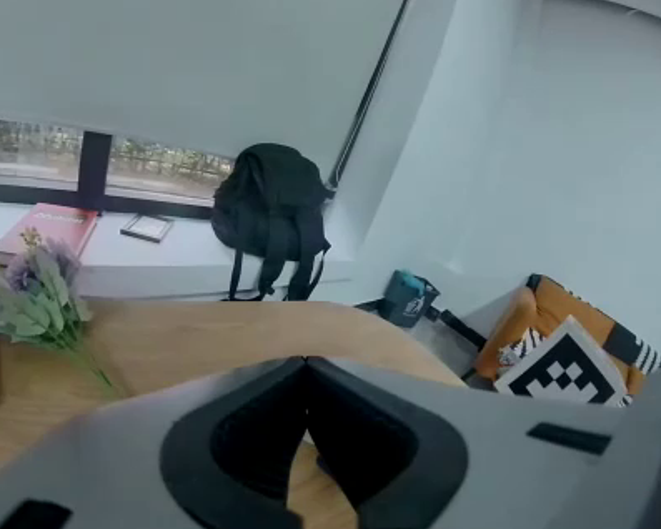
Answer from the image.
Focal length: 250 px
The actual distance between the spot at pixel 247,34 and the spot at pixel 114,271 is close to 70 centimetres.
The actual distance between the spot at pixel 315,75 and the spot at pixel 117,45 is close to 61 centimetres.
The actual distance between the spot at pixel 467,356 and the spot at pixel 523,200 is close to 105 centimetres.
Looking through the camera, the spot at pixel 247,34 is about 50 centimetres away.
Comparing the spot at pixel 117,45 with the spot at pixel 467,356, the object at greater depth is the spot at pixel 467,356.
